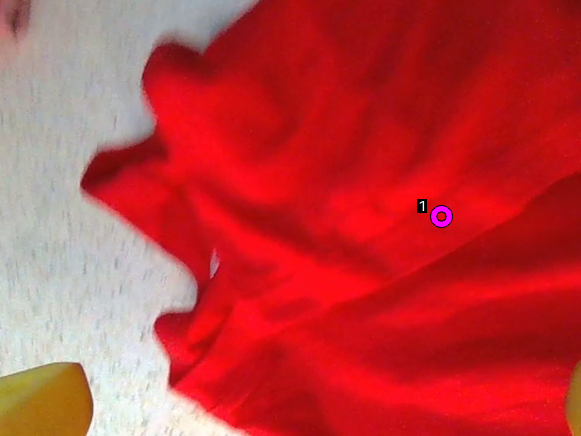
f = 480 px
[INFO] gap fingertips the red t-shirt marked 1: 11.4 cm
